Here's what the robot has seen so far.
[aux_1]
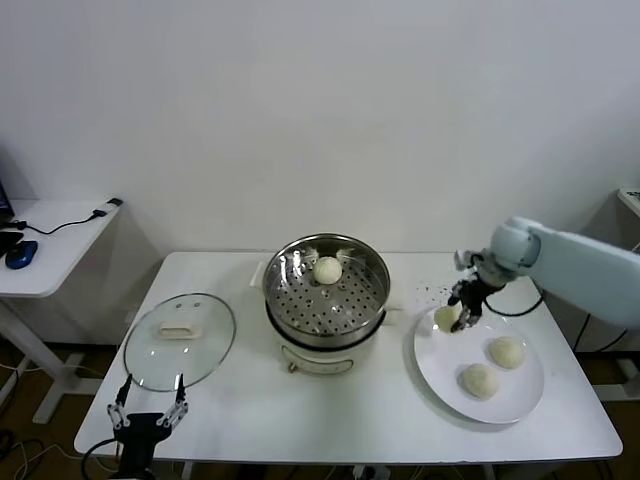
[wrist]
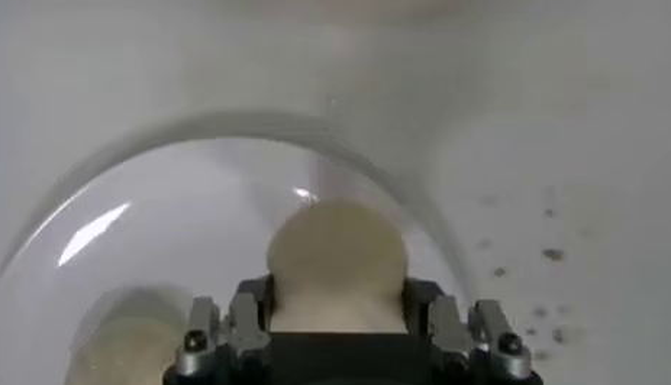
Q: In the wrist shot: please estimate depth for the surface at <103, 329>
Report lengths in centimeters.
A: Roughly 30.8 centimeters
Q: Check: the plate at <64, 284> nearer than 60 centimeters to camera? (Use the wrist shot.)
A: Yep
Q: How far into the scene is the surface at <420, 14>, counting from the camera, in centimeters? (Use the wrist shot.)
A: Roughly 36.9 centimeters
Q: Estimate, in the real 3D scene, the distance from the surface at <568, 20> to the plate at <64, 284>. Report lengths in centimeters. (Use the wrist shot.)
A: Roughly 42.7 centimeters
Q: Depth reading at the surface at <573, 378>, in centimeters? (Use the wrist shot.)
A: Roughly 36.3 centimeters
